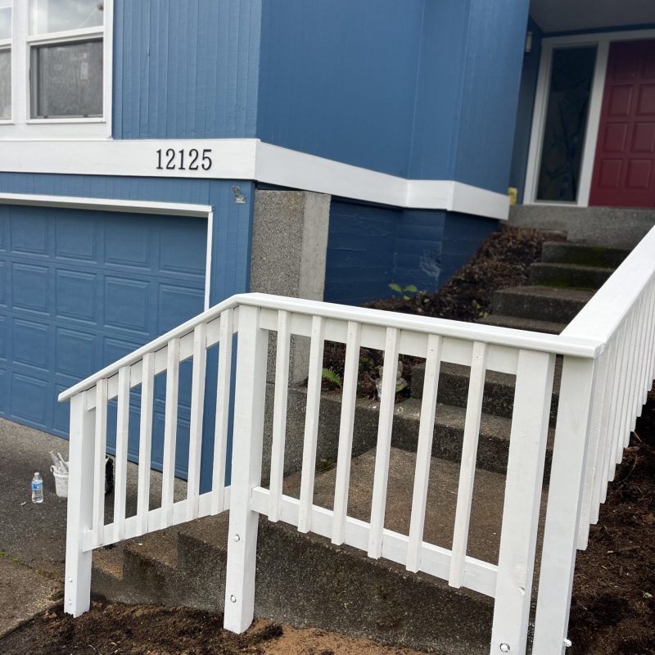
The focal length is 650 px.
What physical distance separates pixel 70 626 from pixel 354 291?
342cm

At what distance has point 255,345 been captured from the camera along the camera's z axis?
2562 millimetres

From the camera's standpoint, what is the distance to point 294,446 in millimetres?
4340

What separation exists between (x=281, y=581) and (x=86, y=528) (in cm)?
115

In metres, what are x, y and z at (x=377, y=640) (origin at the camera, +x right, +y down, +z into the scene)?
(0.20, 1.22, 2.53)

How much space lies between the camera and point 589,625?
2.36 m

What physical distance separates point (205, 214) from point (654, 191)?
5776 mm

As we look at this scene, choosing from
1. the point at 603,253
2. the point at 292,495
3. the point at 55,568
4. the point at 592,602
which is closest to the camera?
the point at 592,602

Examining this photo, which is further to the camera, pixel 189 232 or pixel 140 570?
pixel 189 232

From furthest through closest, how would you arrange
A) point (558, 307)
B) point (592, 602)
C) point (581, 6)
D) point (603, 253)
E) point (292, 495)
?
point (581, 6)
point (603, 253)
point (558, 307)
point (292, 495)
point (592, 602)

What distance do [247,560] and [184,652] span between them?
0.49m

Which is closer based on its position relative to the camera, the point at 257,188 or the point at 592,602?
the point at 592,602

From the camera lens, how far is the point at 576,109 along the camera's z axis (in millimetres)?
8156

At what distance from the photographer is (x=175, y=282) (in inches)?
201

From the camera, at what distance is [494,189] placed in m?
6.94

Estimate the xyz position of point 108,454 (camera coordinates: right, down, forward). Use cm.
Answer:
(-188, 109, 559)

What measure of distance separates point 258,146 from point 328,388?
5.50ft

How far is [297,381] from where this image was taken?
4531mm

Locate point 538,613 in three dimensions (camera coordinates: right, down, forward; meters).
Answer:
(0.64, 0.86, 1.96)

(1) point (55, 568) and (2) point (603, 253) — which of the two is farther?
(2) point (603, 253)

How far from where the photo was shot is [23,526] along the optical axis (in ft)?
15.3

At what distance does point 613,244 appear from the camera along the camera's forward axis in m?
6.49

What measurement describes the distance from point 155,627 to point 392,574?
125cm
